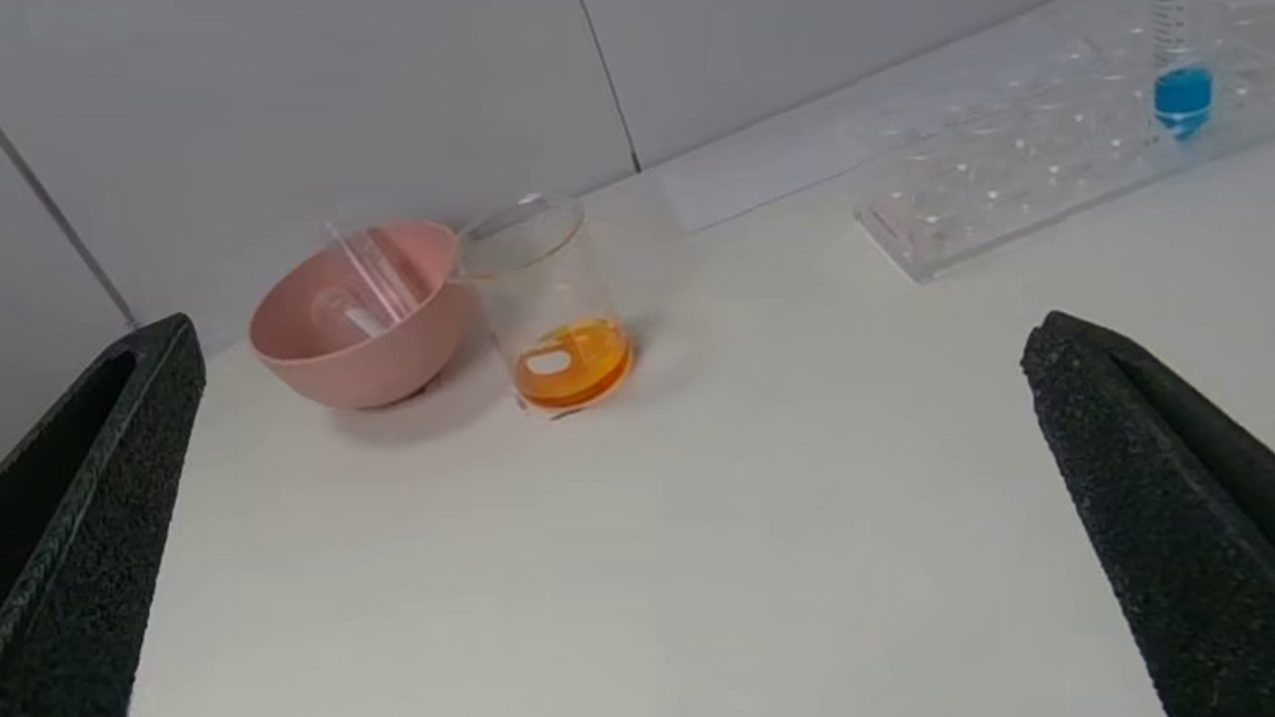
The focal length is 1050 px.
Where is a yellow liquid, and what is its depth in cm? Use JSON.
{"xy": [570, 368], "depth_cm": 60.2}
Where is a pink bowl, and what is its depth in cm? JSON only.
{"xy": [346, 368], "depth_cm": 63.0}
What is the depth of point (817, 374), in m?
0.57
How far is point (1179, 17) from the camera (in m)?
0.54
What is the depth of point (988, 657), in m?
0.41
